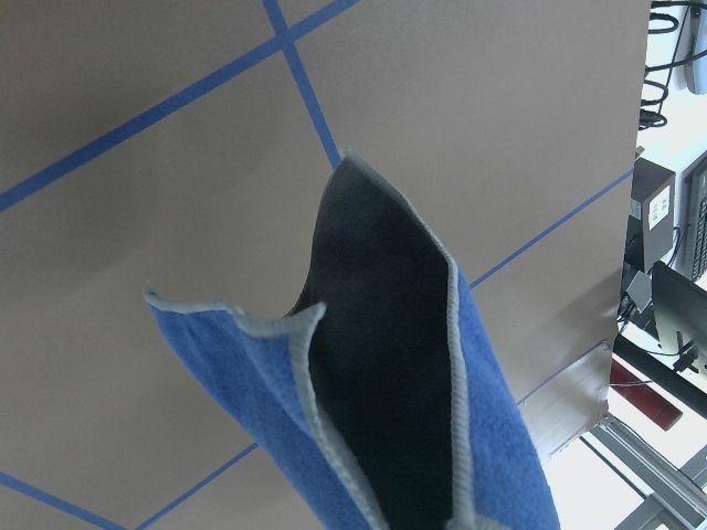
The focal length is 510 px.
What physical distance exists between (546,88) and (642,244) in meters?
0.571

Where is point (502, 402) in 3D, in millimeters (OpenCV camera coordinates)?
(51, 47, 178)

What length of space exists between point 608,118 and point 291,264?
434mm

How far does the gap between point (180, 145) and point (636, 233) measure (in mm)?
870

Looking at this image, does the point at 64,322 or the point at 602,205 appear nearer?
the point at 64,322

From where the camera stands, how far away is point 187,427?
1.771ft

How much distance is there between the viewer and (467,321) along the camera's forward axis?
216mm

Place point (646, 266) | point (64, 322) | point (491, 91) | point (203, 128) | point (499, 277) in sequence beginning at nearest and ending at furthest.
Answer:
point (203, 128) → point (64, 322) → point (491, 91) → point (499, 277) → point (646, 266)

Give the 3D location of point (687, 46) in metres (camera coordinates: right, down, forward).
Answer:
(0.500, -0.332, 0.765)

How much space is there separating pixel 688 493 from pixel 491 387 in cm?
125.6

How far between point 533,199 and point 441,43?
0.267 meters

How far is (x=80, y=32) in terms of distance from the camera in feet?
1.010

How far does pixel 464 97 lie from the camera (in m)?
0.493

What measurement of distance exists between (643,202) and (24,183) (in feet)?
2.940

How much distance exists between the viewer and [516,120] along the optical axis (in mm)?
547

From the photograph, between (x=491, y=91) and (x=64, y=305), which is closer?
(x=64, y=305)

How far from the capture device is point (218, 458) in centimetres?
59.3

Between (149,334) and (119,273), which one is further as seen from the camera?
(149,334)

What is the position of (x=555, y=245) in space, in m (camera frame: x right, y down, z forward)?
(0.284, -0.032, 0.727)

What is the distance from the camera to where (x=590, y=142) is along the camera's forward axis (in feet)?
2.093

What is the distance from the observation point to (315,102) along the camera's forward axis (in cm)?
41.4

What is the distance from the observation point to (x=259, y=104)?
390 millimetres

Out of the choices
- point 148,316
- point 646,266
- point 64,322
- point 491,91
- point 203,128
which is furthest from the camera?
point 646,266
